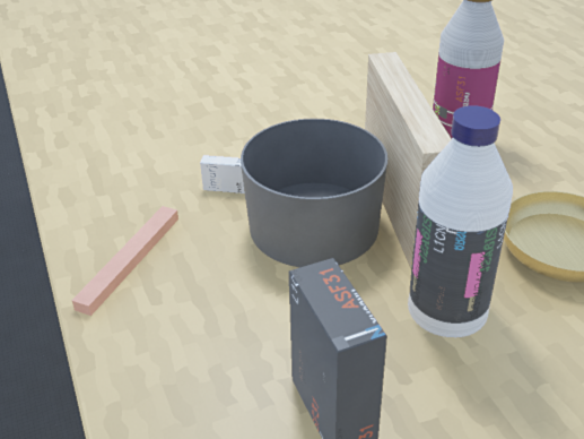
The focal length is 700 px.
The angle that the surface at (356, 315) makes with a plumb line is 90°.
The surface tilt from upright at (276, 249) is 3°.
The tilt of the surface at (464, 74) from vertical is 0°.
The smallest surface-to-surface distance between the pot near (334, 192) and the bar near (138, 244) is 6.5 cm.
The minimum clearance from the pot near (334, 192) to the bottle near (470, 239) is 5.5 cm.
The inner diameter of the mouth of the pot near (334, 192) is 12.0 cm.
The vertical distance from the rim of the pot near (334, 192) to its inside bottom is 6.9 cm.
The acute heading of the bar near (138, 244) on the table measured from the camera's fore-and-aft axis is 25°.
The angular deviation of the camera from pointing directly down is 52°.
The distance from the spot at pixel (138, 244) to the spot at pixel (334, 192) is 18.8 cm.
